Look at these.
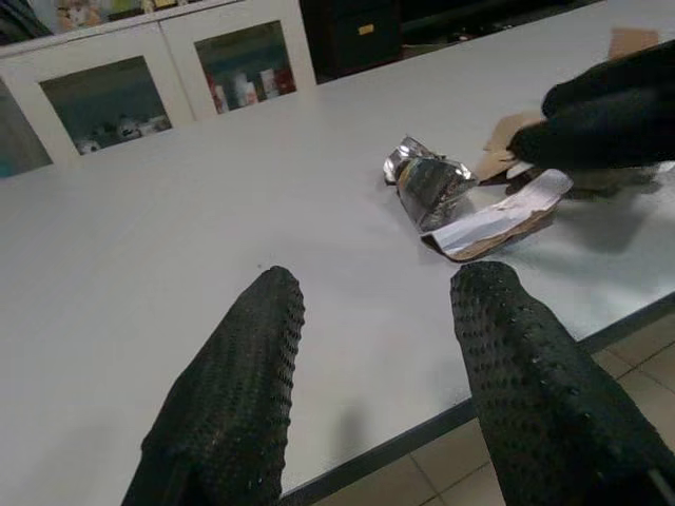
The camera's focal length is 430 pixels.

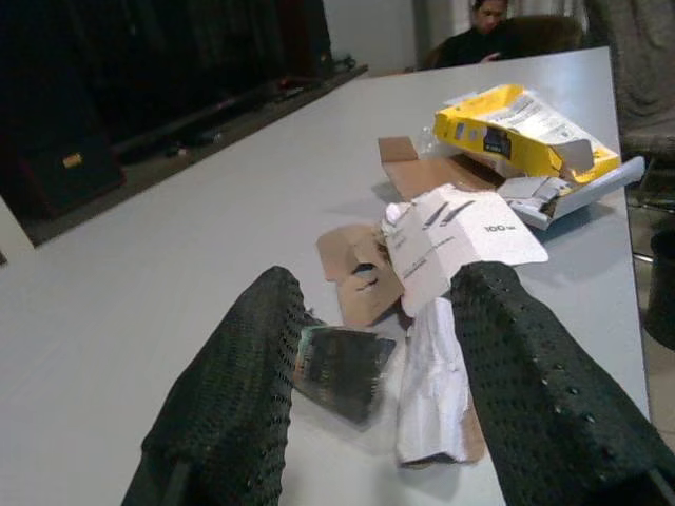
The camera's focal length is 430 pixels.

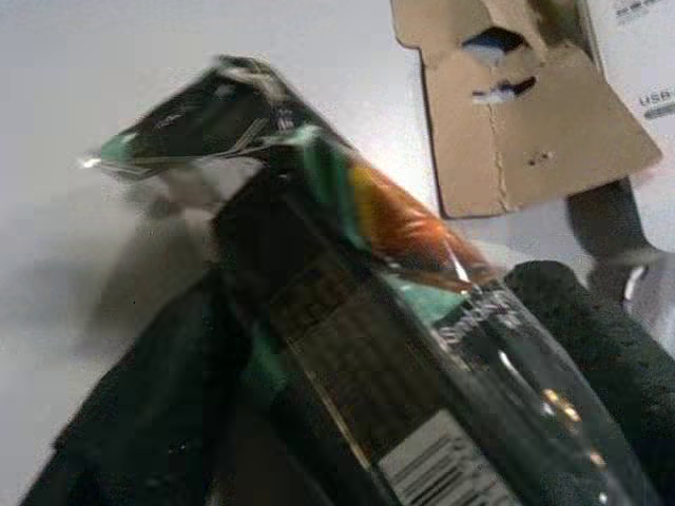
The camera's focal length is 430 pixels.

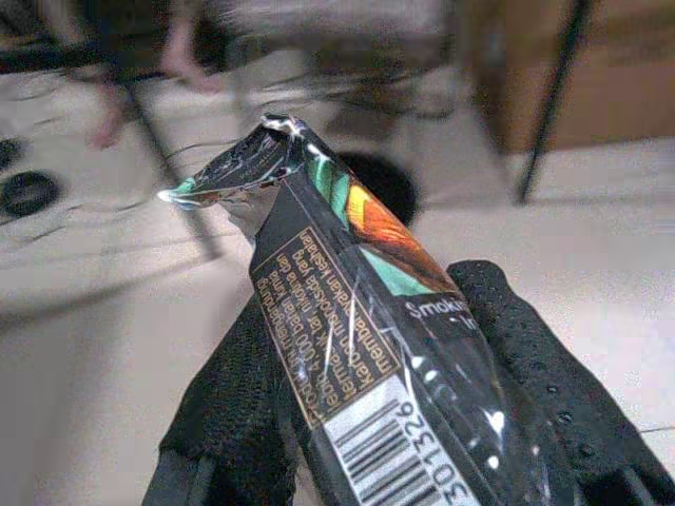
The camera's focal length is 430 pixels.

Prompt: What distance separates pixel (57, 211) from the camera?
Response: 40 inches

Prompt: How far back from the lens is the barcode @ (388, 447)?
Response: 2 inches

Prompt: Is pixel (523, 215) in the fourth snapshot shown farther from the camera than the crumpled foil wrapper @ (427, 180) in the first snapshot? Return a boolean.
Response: True

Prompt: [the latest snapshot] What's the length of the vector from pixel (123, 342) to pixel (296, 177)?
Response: 34 inches

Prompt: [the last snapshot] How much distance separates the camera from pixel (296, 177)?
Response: 3 inches

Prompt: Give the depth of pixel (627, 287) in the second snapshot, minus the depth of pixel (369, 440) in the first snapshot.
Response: 4 inches

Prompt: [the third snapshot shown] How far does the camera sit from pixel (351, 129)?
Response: 5 inches

